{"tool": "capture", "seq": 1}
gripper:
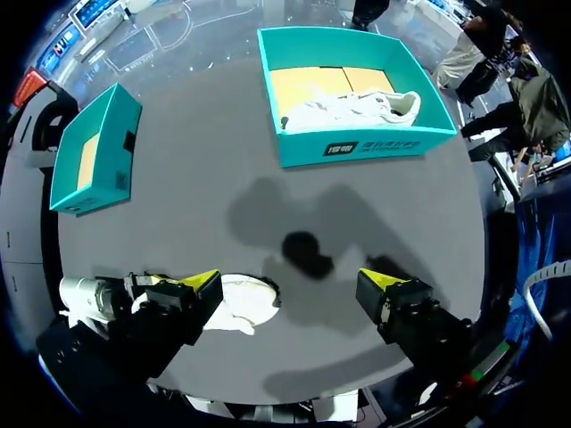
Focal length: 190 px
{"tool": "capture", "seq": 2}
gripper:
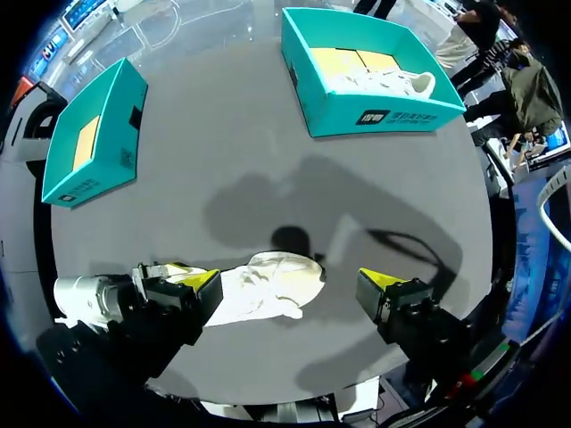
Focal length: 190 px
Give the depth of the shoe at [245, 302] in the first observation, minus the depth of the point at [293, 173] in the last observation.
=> -6.7cm.
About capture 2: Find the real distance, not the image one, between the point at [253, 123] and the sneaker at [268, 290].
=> About 30.4cm.
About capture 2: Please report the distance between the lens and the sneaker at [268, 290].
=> About 24.2cm.
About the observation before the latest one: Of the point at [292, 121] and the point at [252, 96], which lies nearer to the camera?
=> The point at [292, 121].
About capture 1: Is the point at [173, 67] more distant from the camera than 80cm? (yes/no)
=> No.
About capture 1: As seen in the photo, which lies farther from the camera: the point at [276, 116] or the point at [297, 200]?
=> The point at [297, 200].
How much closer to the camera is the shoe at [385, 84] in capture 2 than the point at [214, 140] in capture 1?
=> 11.0cm.
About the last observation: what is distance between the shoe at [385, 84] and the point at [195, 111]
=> About 39.9cm.
